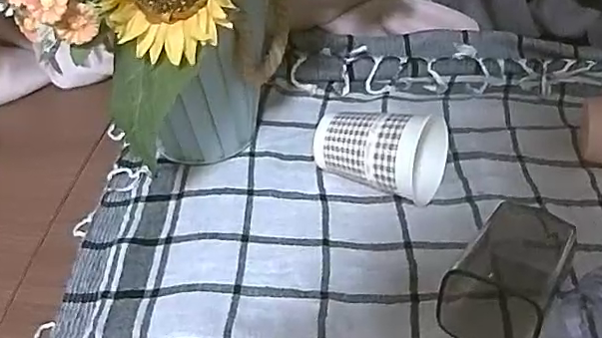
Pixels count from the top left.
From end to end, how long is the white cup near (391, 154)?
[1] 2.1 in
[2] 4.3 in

2

